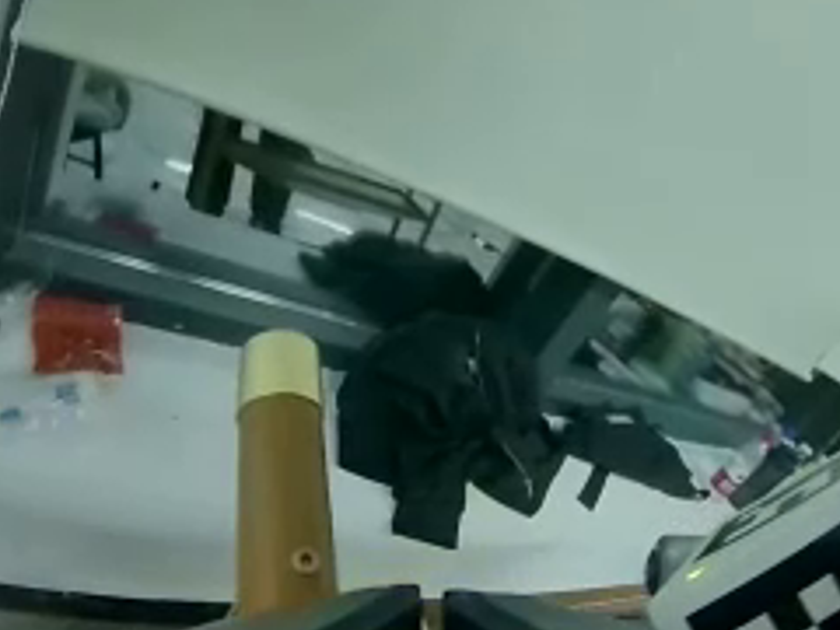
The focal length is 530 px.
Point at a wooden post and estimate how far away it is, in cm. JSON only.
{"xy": [281, 484], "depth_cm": 14.4}
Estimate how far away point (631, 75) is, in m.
0.60
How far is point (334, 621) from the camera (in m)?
0.08
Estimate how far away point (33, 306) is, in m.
0.61
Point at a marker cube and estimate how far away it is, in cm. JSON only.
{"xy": [827, 582], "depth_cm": 9.4}
